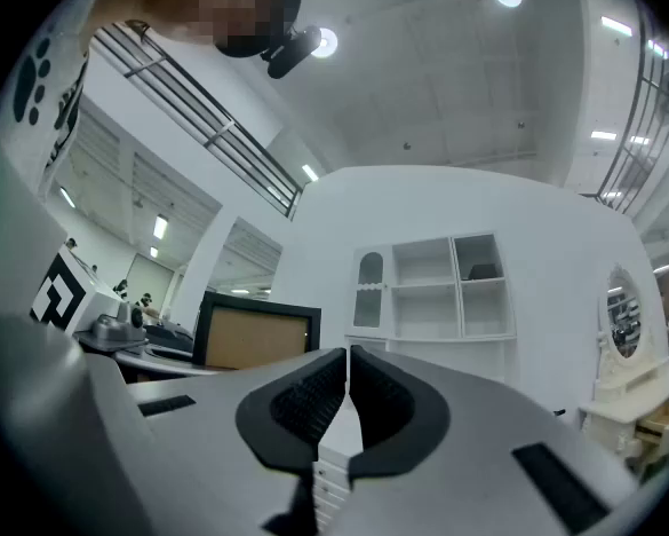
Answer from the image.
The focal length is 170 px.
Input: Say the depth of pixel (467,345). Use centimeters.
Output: 85.2
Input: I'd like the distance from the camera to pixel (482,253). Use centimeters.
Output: 95.7
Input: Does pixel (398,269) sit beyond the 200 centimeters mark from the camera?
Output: no
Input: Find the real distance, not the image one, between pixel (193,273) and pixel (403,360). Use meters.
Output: 2.008
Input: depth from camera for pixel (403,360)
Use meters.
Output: 0.088
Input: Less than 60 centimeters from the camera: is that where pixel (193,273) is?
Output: no
